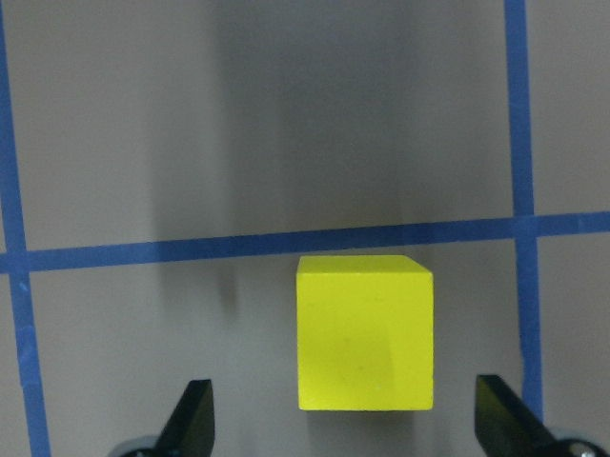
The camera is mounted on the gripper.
the yellow block at (365,338) sideways distance from gripper ... 0.009 m right
wrist image vertical delta from the tool axis to the yellow block at (365,338) ... 0.018 m up
